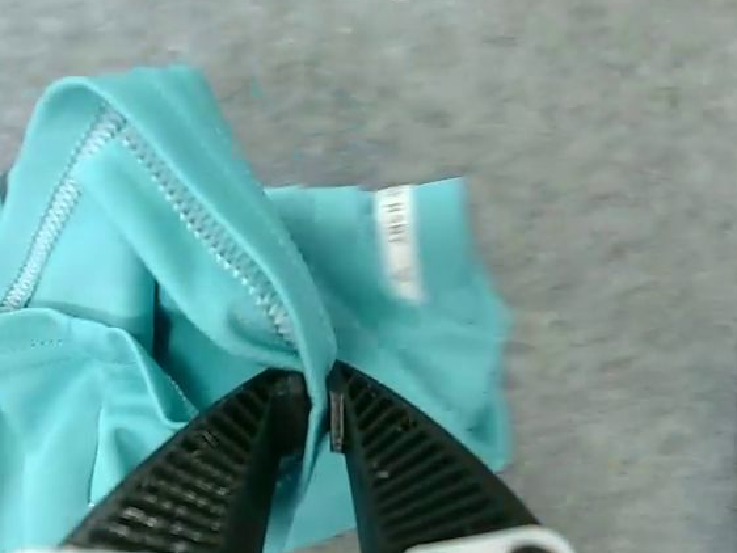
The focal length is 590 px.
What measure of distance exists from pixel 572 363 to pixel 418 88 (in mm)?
116

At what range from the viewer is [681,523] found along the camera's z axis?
0.237m

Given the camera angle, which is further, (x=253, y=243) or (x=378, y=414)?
(x=253, y=243)

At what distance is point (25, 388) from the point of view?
0.167 meters

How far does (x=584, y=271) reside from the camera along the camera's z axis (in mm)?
226

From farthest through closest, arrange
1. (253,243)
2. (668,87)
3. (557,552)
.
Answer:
1. (668,87)
2. (253,243)
3. (557,552)

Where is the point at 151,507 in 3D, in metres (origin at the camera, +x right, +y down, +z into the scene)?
(-0.031, 0.033, 0.084)

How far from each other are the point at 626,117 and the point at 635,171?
20mm

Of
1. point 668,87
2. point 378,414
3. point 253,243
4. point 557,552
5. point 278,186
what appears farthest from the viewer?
point 668,87

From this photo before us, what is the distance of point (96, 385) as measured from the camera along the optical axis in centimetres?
16.7

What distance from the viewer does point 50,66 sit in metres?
0.192

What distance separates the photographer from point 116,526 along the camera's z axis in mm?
80

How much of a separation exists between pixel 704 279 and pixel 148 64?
217 millimetres

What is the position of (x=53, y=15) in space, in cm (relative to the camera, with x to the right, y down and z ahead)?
(-10.2, -8.5, 19.1)

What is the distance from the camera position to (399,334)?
0.196 metres

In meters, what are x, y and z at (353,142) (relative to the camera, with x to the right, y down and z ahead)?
(-0.005, -0.047, 0.209)

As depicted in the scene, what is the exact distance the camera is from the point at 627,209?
0.747 ft

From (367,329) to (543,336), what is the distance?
2.82 inches

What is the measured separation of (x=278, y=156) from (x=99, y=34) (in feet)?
0.229

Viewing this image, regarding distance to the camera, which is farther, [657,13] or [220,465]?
[657,13]

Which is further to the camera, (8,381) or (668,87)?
(668,87)

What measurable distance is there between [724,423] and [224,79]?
0.747 feet

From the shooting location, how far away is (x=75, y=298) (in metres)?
0.160
